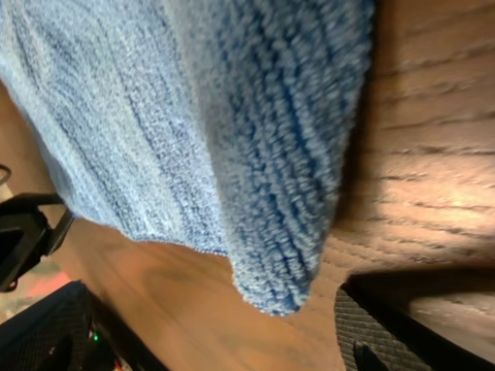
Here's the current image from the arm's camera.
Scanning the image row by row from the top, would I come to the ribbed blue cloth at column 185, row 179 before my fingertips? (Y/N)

Y

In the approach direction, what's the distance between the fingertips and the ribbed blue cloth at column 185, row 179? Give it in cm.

3.8 centimeters

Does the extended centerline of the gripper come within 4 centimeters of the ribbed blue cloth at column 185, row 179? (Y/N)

Y

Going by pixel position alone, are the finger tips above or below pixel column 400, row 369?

above

